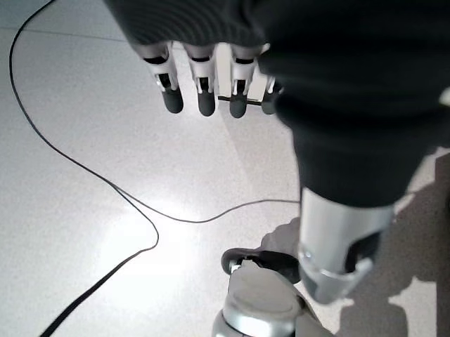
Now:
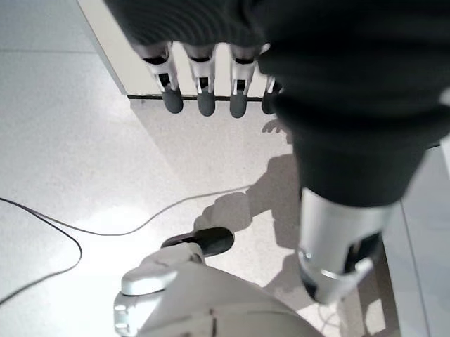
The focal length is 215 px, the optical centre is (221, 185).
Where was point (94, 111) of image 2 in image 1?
[186, 107]
